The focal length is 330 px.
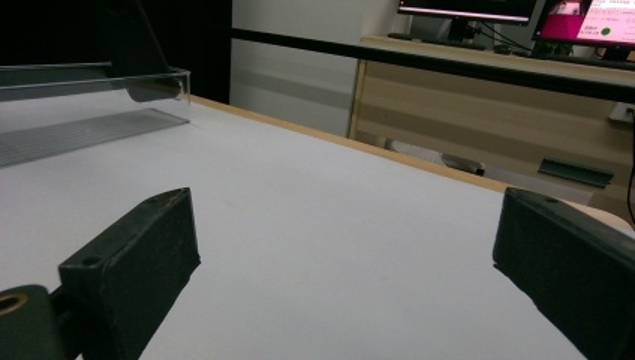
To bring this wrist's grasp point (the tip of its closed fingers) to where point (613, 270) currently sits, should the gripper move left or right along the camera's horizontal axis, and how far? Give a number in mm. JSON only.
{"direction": "right", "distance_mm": 49}

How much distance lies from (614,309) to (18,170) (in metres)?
0.43

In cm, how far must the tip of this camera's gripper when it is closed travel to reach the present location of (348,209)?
20.0

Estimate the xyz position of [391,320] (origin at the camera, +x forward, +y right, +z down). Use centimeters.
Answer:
(19.7, 4.5, 8.5)

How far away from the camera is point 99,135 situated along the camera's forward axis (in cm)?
38.3

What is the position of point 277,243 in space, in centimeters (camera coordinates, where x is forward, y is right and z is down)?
(25.1, -3.0, 4.9)

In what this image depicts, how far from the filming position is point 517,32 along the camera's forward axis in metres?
1.61

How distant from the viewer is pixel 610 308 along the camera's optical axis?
6.4 centimetres

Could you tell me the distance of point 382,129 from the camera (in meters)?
1.53

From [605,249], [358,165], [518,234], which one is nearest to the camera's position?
[605,249]

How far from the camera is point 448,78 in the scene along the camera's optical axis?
4.266 ft

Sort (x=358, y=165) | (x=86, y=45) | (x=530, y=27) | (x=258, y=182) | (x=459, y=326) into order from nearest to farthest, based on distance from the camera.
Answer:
(x=459, y=326) < (x=258, y=182) < (x=358, y=165) < (x=86, y=45) < (x=530, y=27)

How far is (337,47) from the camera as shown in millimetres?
1154

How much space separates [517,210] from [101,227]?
27.1 centimetres

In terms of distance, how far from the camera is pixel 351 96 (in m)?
1.51

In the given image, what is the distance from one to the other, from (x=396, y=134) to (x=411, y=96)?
18.2cm

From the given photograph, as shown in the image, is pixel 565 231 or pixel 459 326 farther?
pixel 459 326

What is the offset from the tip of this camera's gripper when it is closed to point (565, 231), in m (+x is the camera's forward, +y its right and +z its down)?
(-0.039, 0.048, 0.005)

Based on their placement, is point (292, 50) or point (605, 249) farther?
point (292, 50)

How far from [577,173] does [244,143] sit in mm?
1291

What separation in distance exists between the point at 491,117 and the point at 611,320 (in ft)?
4.54

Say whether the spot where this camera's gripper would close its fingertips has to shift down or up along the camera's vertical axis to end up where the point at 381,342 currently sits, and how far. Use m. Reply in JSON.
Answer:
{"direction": "down", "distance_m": 0.085}

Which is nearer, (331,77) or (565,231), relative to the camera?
(565,231)

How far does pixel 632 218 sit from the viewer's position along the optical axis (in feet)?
3.71

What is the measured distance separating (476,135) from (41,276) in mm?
1411

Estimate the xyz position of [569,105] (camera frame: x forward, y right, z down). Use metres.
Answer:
(1.125, 0.881, -0.257)

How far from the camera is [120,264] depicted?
0.06 metres
